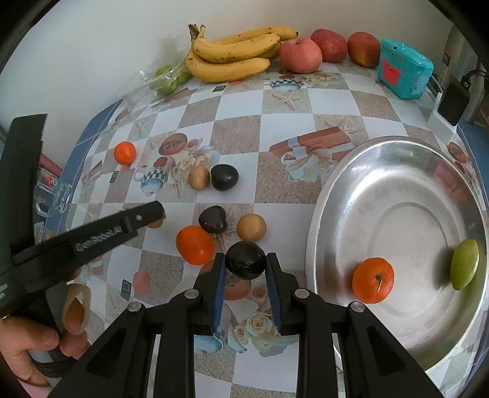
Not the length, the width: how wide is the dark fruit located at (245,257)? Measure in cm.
2.6 cm
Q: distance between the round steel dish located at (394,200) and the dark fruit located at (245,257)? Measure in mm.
160 mm
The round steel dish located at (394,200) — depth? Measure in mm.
145 mm
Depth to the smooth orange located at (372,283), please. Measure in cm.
10.6 cm
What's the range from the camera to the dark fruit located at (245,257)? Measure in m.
0.113 m
